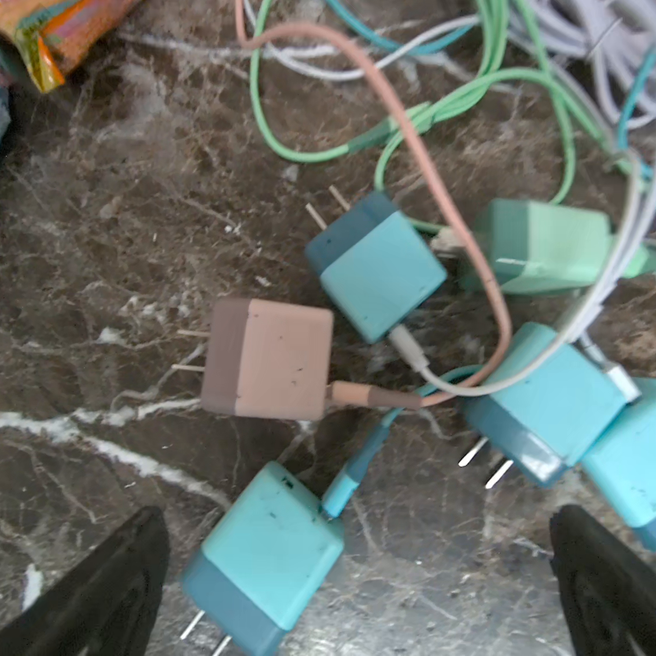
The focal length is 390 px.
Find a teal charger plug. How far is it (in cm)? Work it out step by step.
Pixel: (372, 261)
Opposite edges: (336, 220), (411, 310)
Size in the image = sqrt((411 - 336)**2 + (310 - 220)**2) = 117 px
Actual size ~ 4.4 cm
Distance from the camera = focal length * actual size / size in the image = 390 * 4.4 / 117 = 14.7 cm
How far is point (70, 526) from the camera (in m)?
0.158
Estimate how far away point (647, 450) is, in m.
0.142
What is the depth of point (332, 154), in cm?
17.9
